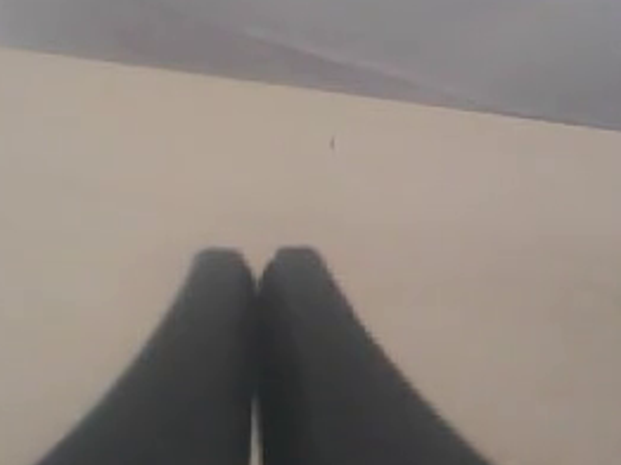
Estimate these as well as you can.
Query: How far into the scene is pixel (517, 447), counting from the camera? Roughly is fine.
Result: 503 millimetres
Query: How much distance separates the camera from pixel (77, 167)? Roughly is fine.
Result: 611 millimetres
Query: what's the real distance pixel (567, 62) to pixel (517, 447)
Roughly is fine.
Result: 569 millimetres
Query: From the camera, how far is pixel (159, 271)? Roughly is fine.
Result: 548 millimetres
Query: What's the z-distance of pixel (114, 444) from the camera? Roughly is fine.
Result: 79 millimetres
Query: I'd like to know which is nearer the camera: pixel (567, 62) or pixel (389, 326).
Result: pixel (389, 326)
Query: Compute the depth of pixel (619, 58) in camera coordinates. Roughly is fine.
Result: 1011 millimetres
